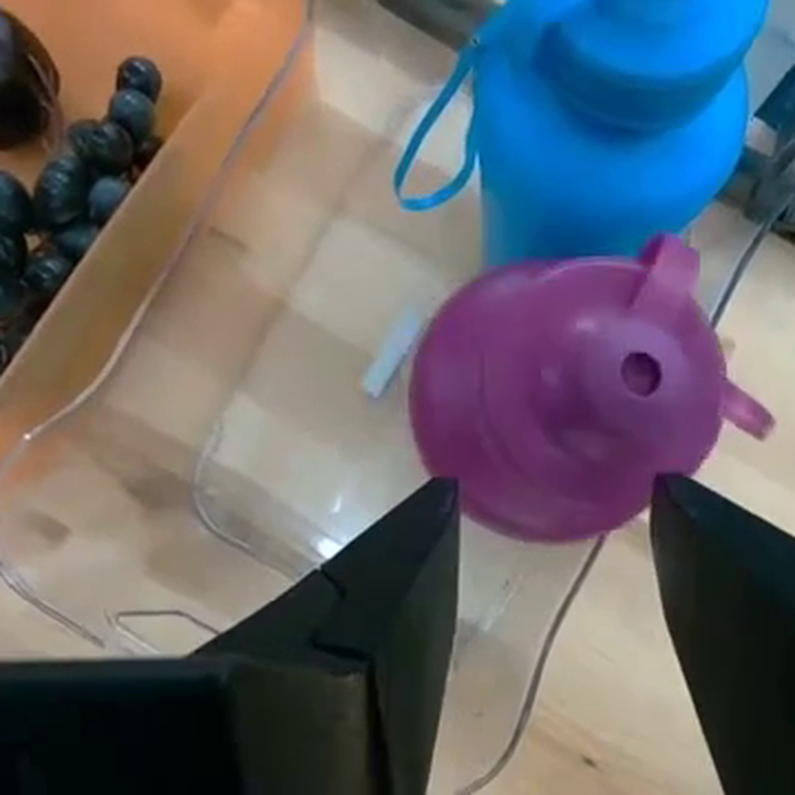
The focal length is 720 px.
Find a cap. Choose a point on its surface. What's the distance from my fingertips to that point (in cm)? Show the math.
Where the fingertips would meet: at (571, 515), depth ≈ 10.9 cm
Cap: at (564, 427), depth ≈ 14.7 cm
Ahead = object depth - fingertip depth = 14.7 - 10.9 = 3.8 cm
Right of the fingertips ≈ 0.2 cm
Down from the fingertips ≈ -1.2 cm
Total distance = sqrt(ahead^2 + right^2 + down^2) = sqrt(3.8^2 + 0.2^2 + (-1.2)^2) = 4.0 cm
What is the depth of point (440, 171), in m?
0.321
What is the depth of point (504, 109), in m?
0.180
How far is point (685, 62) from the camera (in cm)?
13.7
